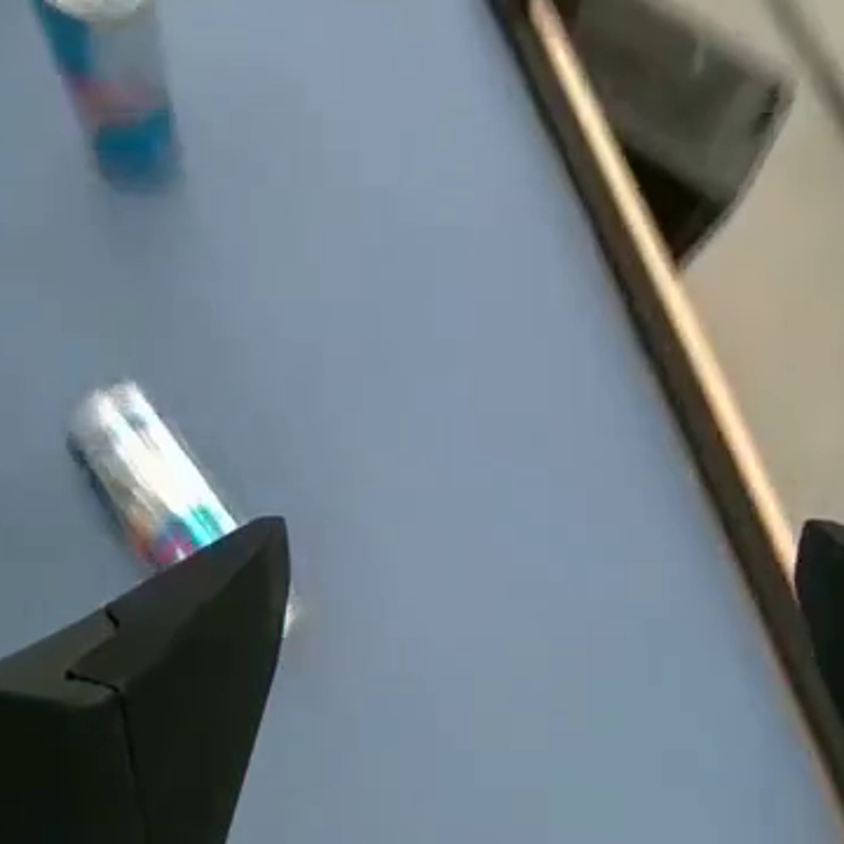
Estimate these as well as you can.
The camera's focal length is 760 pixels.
how far is the can at pixel (137,151) off the gripper centerline, left or right?
=> 21.0 cm to the left
Going 70 cm along the direction the fingers point: short of the can at pixel (137,151) still? Answer yes or no.
=> No
What vertical jog, in the end effector's frame, puts the fingertips in line with the can at pixel (137,151)?
=> 5.1 cm up
